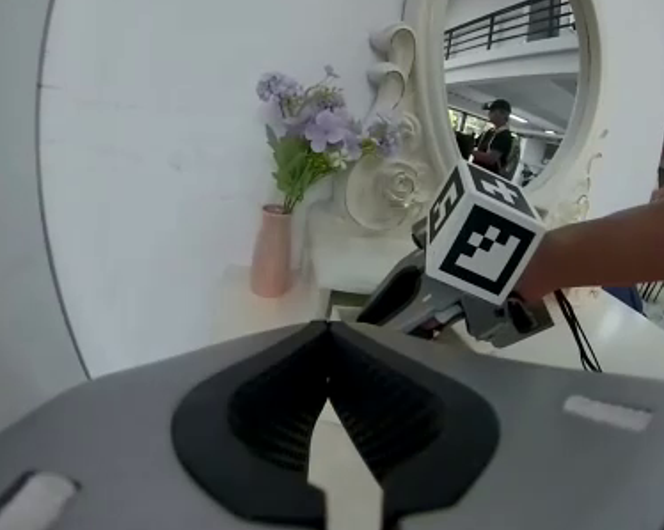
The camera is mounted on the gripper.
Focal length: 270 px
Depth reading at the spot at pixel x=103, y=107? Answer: The distance from the camera to the spot at pixel x=103, y=107 is 277 mm.
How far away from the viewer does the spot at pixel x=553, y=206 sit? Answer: The scene depth at the spot at pixel x=553, y=206 is 486 mm.
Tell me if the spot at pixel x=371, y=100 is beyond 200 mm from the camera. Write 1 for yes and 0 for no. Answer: 1
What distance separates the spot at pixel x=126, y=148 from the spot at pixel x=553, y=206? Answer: The estimated distance from the spot at pixel x=553, y=206 to the spot at pixel x=126, y=148 is 819 mm.
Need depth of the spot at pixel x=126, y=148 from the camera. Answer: The photo places the spot at pixel x=126, y=148 at a depth of 317 mm.
